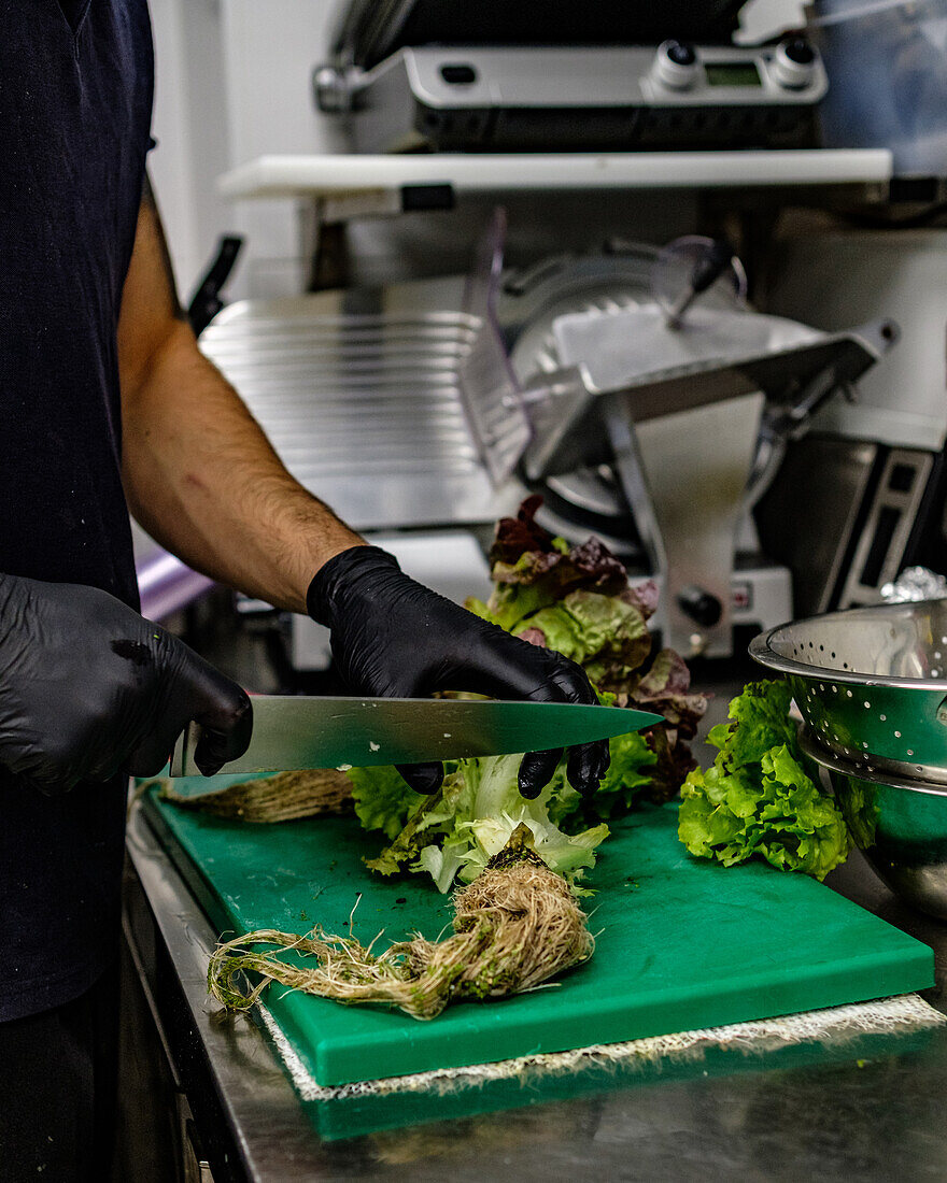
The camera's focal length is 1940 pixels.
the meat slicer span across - 405 mm
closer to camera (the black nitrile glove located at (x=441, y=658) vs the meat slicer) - The black nitrile glove
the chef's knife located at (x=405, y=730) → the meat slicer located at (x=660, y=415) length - 573 mm
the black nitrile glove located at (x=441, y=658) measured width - 95 mm
